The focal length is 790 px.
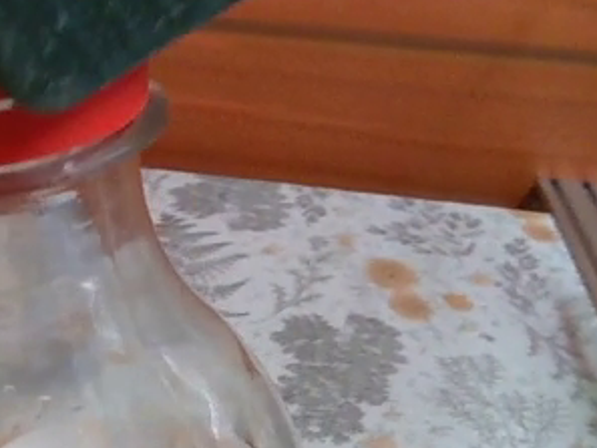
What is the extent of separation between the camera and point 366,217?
0.69 m

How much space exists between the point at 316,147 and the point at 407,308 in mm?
225

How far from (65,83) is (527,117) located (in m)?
0.73

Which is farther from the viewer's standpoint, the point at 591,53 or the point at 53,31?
the point at 591,53

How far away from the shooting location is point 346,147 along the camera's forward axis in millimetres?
759

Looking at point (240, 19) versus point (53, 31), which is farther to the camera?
point (240, 19)

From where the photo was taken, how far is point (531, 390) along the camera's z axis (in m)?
0.53

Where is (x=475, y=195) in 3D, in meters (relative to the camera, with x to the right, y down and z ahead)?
(0.168, -0.027, 0.791)

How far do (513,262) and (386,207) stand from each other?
11.6 centimetres

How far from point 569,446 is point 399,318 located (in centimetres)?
14.1

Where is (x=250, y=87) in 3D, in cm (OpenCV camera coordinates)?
(-4.6, -12.6, 72.8)

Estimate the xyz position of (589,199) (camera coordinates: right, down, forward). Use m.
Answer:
(0.264, -0.022, 0.762)

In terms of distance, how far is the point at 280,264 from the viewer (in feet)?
2.01

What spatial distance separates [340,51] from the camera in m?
0.71

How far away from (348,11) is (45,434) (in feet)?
2.15

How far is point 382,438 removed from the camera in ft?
1.56

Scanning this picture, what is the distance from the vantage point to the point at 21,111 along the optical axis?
0.192ft

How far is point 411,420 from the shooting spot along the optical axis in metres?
0.49

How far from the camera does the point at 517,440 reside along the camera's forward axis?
489 millimetres

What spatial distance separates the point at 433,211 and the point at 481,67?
0.448ft
